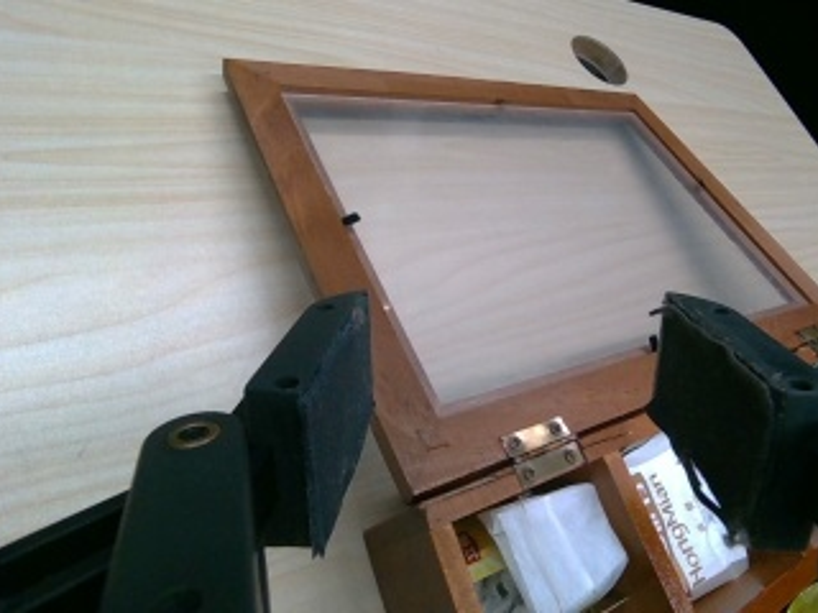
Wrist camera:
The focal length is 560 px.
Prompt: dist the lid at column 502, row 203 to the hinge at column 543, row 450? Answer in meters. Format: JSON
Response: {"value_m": 0.152}

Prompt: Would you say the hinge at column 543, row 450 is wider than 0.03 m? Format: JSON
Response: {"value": false}

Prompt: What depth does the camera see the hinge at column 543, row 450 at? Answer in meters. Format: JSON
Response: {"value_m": 0.163}

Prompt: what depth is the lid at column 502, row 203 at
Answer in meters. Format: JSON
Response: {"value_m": 0.281}

